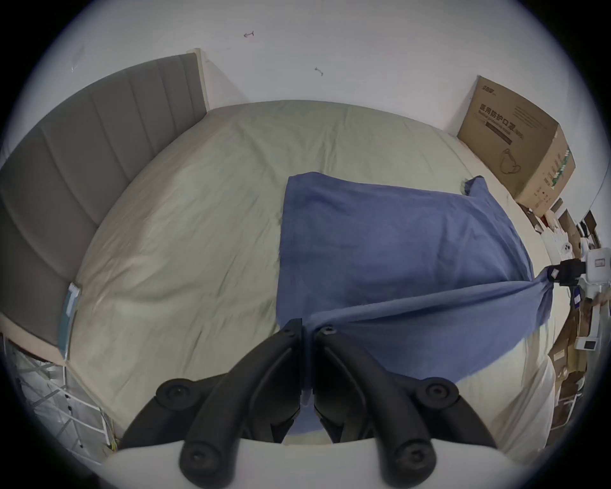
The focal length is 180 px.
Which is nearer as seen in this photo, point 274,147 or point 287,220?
point 287,220

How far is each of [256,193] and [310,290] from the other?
0.188m

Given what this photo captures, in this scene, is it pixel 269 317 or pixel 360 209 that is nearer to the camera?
pixel 269 317

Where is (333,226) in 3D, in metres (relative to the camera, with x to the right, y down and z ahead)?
(0.040, -0.027, 0.256)

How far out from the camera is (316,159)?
35.8 centimetres

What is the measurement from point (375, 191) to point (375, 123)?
47.7cm

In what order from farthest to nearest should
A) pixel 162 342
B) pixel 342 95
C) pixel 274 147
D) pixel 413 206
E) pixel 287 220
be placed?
pixel 342 95 → pixel 274 147 → pixel 413 206 → pixel 287 220 → pixel 162 342

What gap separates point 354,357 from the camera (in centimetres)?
6.5

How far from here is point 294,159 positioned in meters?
0.357

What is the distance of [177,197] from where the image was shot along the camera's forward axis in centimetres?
29.0

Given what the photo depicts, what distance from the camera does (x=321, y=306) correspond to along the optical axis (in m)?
0.193

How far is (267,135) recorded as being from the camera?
431 millimetres

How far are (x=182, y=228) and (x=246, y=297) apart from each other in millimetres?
165

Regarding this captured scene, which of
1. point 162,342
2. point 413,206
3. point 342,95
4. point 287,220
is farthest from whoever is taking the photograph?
point 342,95

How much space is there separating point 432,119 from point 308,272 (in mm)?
1182

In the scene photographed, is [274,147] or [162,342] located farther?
[274,147]

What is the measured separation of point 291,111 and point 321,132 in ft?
0.865

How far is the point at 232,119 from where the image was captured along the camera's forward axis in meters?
0.545

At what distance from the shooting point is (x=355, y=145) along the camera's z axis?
41.6 centimetres

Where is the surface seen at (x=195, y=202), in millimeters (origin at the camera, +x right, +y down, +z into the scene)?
(-196, -76, 279)

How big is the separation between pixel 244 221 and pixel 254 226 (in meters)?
0.019

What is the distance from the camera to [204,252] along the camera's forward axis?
8.87 inches

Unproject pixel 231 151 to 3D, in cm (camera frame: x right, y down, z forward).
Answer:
(-18.2, -23.2, 38.3)
